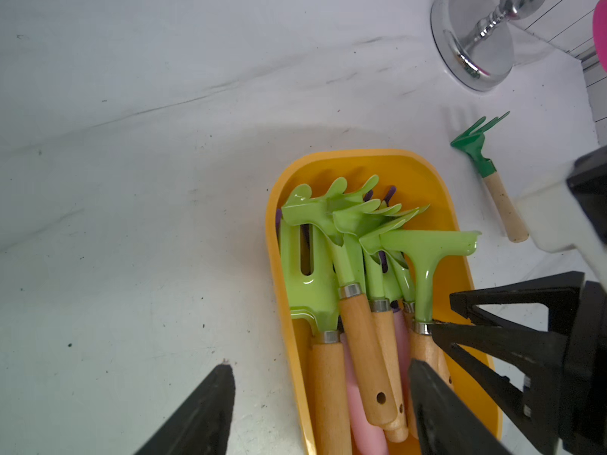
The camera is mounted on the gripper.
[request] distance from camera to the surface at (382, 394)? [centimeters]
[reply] The range from the camera to the surface at (382, 394) is 16.9 centimetres.
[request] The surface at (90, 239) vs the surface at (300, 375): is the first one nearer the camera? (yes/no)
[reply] No.
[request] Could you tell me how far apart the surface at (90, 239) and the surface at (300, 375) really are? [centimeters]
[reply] The distance of the surface at (90, 239) from the surface at (300, 375) is about 16.4 centimetres.
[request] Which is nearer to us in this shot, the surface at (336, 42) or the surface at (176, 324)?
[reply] Comparing the surface at (336, 42) with the surface at (176, 324), the nearer to the camera is the surface at (176, 324).
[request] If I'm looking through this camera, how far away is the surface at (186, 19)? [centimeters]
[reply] The surface at (186, 19) is at a depth of 22.5 centimetres.
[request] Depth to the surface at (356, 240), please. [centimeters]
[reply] In camera coordinates, the surface at (356, 240) has a depth of 20.0 centimetres.
